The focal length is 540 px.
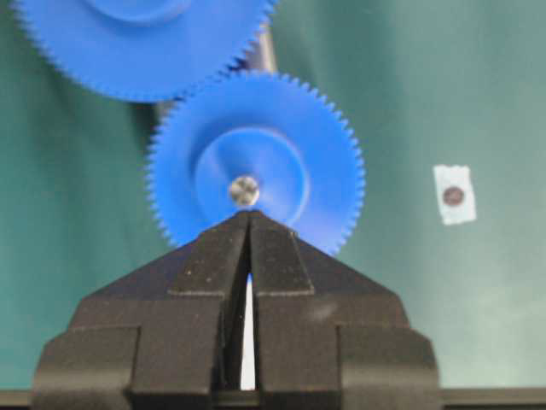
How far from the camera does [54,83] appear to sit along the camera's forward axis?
1.040ft

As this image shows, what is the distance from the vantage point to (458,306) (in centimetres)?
28.6

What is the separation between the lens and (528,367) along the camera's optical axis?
0.932 feet

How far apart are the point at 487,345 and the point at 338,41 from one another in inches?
7.06

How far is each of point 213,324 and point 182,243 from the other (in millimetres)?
164

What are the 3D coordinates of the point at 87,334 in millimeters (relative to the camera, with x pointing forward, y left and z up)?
(86, 28, -21)

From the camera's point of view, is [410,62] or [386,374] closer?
[386,374]

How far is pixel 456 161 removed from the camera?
281 mm

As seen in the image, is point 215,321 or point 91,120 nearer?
point 215,321

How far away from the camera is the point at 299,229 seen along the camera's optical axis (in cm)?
24.4

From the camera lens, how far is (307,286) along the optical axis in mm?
101

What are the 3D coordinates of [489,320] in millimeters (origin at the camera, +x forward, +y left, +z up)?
(284, -119, -63)

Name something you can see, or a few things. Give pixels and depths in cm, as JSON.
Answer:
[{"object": "shaft", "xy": [245, 190], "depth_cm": 22.0}, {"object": "small gear", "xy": [257, 165], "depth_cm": 23.4}]

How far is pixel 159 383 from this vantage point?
0.080m

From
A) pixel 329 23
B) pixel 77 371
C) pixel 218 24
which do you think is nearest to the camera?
pixel 77 371

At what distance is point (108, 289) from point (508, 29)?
0.255 m

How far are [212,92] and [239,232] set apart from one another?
11.7cm

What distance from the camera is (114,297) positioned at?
0.311 ft
